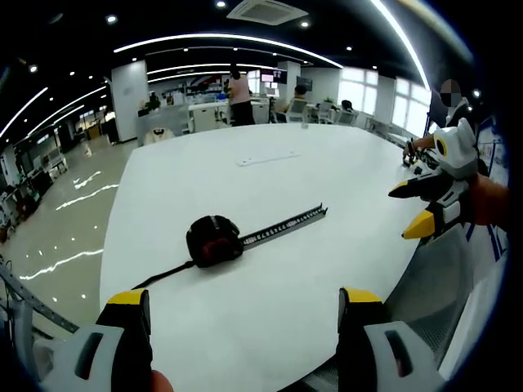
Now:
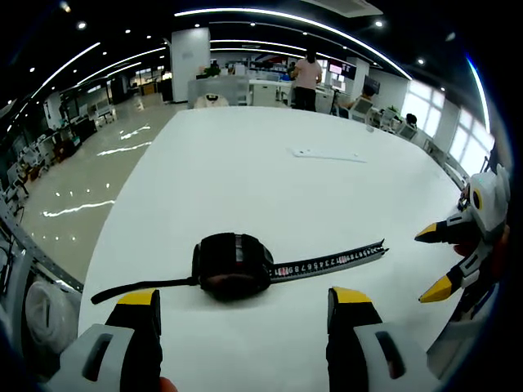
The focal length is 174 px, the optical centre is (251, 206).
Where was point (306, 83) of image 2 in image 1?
[241, 98]
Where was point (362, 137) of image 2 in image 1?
[298, 135]
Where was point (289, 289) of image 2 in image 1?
[257, 252]
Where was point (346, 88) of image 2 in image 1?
[280, 93]
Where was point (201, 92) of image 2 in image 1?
[147, 128]
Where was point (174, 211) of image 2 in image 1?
[159, 225]
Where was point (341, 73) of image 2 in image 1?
[273, 81]
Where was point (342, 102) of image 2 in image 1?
[278, 107]
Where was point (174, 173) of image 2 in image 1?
[149, 199]
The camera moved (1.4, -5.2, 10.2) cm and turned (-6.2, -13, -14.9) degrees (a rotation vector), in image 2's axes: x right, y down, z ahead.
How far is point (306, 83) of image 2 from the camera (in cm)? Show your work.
In image 1: (241, 98)
Lens distortion: too large to triangulate
Depth by eye ≈ 233.7 cm
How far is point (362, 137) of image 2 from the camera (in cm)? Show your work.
In image 1: (298, 135)
Lens distortion: too large to triangulate
Depth by eye ≈ 70.5 cm
